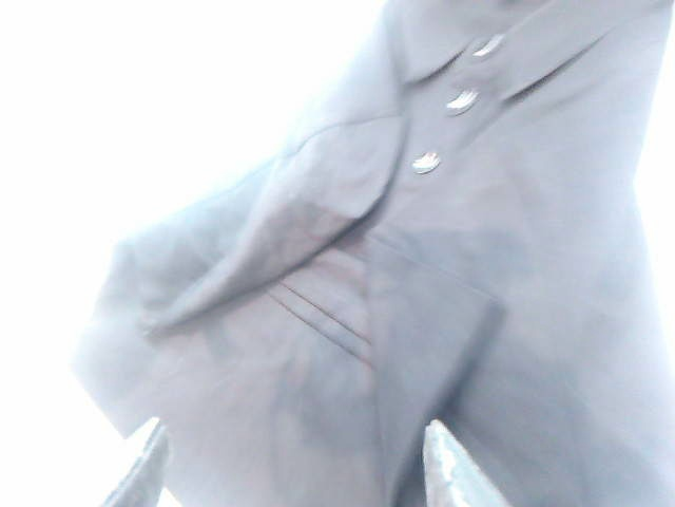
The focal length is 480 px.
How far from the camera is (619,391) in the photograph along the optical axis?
21.5 centimetres

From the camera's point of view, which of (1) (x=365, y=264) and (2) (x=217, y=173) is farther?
(2) (x=217, y=173)

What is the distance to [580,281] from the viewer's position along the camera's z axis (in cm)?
23.9

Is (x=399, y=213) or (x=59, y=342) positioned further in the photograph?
(x=59, y=342)

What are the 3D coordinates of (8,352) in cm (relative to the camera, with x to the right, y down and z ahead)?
(-35.1, 10.5, 50.5)

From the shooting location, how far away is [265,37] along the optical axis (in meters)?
0.46

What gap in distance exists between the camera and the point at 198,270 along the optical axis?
0.38 metres

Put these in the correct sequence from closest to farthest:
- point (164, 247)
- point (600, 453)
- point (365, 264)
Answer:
point (600, 453) → point (365, 264) → point (164, 247)

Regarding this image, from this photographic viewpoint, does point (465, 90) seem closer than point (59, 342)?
Yes

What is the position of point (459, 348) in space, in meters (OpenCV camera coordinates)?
(0.061, 0.050, 0.251)

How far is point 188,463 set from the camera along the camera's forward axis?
335 mm

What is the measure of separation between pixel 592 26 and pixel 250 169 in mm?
261

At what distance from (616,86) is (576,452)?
0.640 ft

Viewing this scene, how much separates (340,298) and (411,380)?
72mm

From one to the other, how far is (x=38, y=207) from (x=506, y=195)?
0.56 metres

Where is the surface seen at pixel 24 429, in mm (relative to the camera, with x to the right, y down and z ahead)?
(-295, 164, 445)

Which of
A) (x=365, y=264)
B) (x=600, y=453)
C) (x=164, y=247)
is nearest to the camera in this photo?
(x=600, y=453)

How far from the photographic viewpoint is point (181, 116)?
488 mm

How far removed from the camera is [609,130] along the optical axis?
10.30 inches

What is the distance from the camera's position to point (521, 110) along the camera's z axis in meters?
0.29

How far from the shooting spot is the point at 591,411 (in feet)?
0.72

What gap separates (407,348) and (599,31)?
21.7cm
